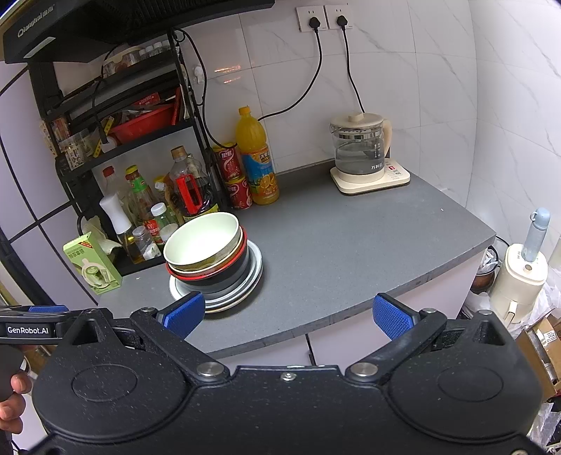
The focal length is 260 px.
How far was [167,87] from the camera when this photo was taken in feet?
1.82

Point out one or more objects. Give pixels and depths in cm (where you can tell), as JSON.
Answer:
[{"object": "red-rimmed black bowl", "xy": [224, 271], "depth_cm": 43.0}, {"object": "cream bowl", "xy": [202, 242], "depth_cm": 50.7}, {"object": "cream appliance", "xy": [522, 277]}]

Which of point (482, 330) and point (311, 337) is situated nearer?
point (482, 330)

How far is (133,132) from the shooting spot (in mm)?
476

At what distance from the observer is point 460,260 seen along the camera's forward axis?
46.2cm

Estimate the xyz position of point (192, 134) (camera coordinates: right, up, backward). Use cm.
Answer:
(-26.3, 28.0, -65.7)

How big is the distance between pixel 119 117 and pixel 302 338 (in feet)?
2.14

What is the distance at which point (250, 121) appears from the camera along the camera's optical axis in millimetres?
628

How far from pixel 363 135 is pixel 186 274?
53.2 centimetres

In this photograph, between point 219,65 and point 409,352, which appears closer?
point 409,352

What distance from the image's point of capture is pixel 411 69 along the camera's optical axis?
694mm

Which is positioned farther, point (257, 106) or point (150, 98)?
point (257, 106)

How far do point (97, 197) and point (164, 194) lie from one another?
11.30 inches

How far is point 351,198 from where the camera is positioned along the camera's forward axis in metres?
0.69

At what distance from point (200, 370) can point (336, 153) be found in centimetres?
71.9

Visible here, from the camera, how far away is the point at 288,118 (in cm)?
72.0

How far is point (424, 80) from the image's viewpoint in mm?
726

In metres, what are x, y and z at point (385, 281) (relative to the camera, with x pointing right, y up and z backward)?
(0.185, -0.089, -0.451)
